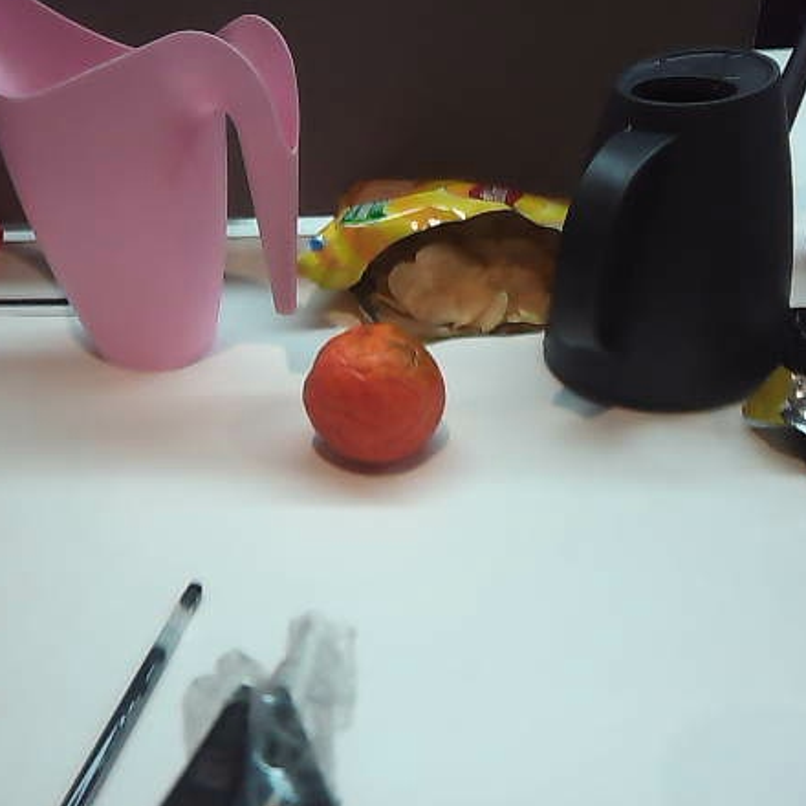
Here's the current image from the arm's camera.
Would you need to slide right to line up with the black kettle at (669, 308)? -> yep
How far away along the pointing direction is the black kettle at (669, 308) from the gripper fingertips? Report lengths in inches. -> 13.1 inches
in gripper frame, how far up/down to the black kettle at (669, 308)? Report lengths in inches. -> down 4.5 inches
